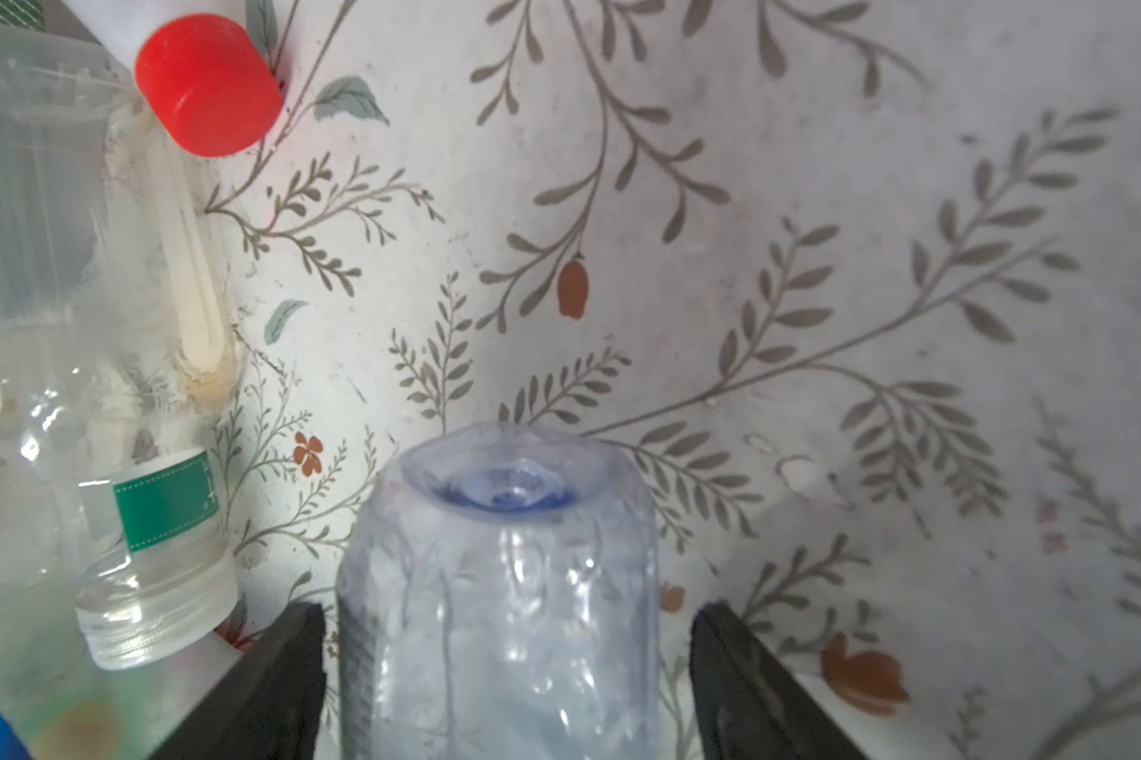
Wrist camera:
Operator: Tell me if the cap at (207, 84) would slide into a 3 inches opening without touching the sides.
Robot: yes
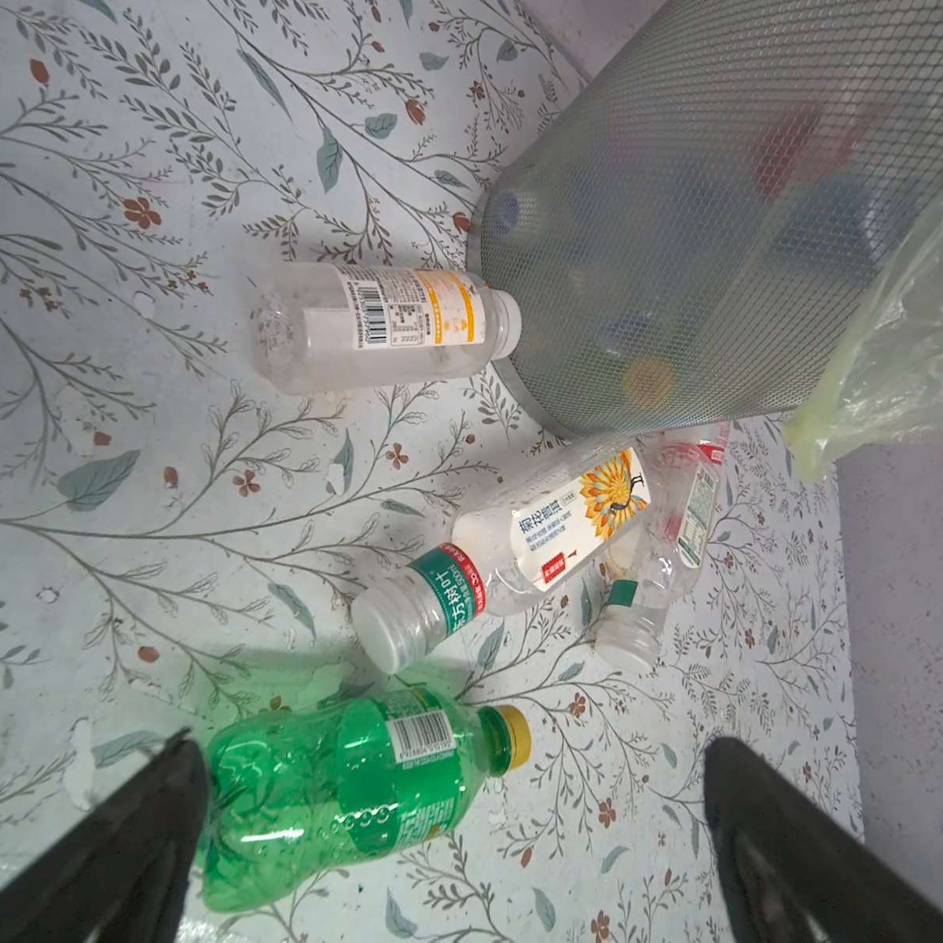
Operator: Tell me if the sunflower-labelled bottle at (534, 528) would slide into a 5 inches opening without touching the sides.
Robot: yes
